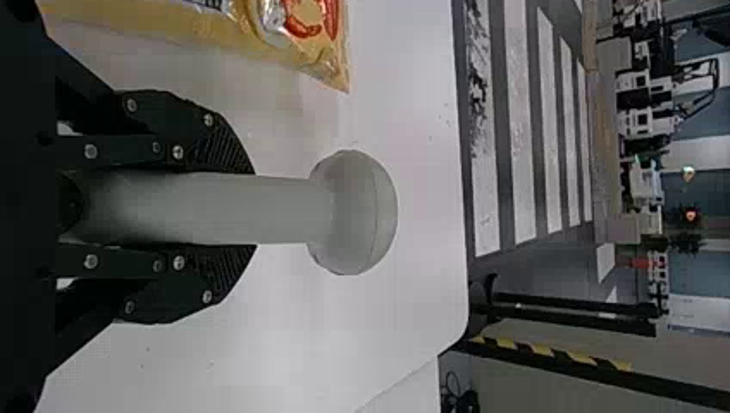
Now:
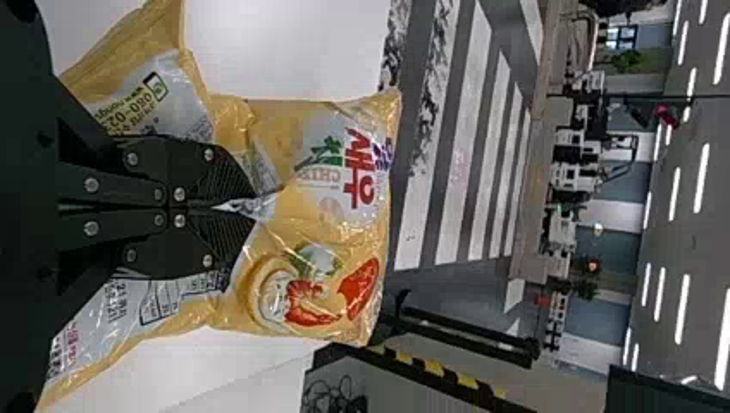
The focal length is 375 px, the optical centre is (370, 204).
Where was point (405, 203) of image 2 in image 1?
[473, 187]
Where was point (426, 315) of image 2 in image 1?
[519, 298]
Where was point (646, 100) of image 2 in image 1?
[718, 16]
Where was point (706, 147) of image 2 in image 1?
out of view
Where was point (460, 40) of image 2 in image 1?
[494, 7]
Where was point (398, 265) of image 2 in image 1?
[479, 251]
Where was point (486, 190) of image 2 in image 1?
[552, 155]
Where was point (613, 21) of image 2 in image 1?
out of view
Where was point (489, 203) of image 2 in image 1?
[559, 170]
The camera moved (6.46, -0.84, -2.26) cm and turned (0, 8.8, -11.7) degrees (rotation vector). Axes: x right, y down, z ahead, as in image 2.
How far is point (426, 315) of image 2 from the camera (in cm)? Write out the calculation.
Same point in image 1: (519, 298)
Lens distortion: small
Without the rotation = (519, 298) rotated by (0, -8.8, 11.7) degrees = (435, 315)
Disparity in x = 435 - 426 = 9 px, too small to triangulate
Depth by eye ~ 255.1 cm
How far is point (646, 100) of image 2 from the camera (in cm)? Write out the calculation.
Same point in image 1: (718, 16)
Lens distortion: small
Without the rotation = (718, 16) rotated by (0, -8.8, 11.7) degrees = (649, 99)
Disparity in x = 649 - 646 = 3 px, too small to triangulate
Depth by eye ~ 526.9 cm
